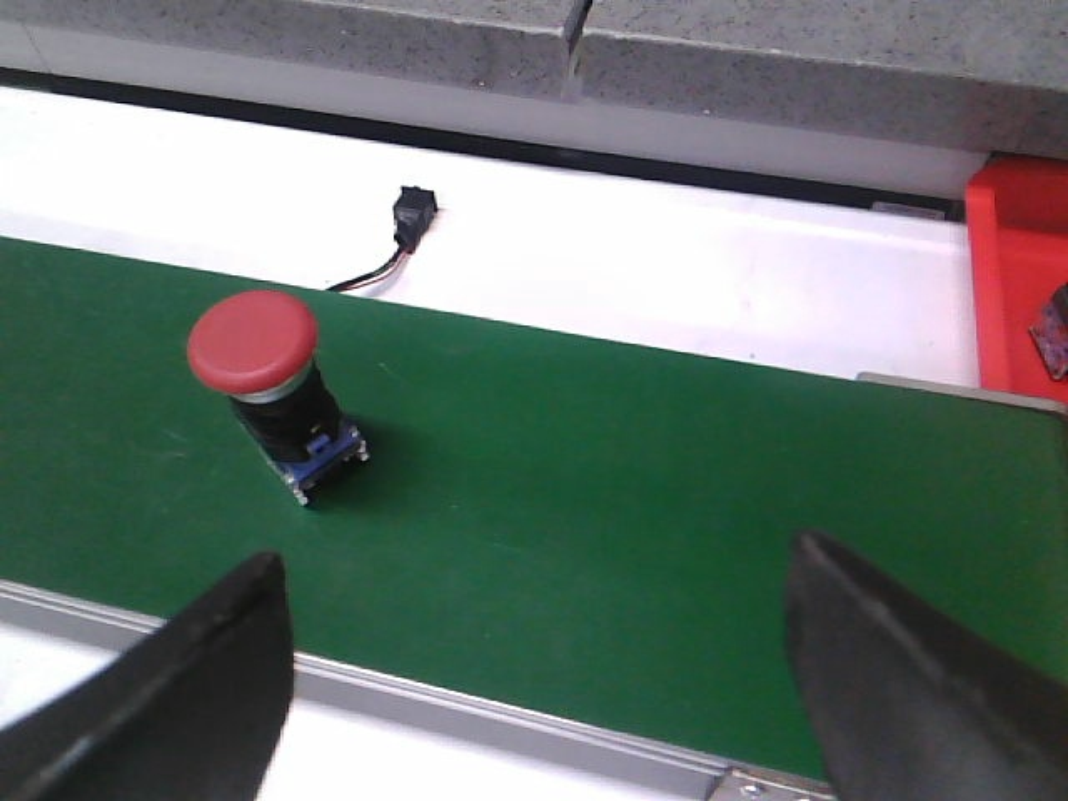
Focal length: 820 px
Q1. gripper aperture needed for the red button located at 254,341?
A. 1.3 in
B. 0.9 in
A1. A

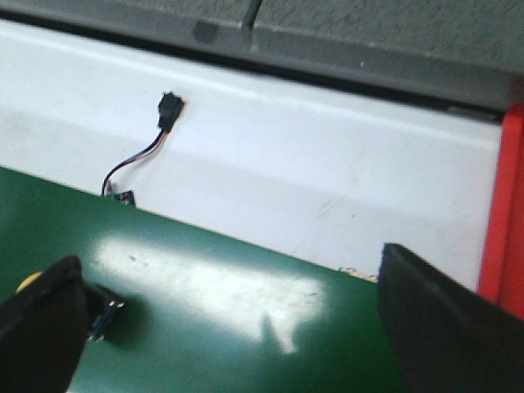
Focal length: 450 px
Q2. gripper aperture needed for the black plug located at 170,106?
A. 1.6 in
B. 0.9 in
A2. B

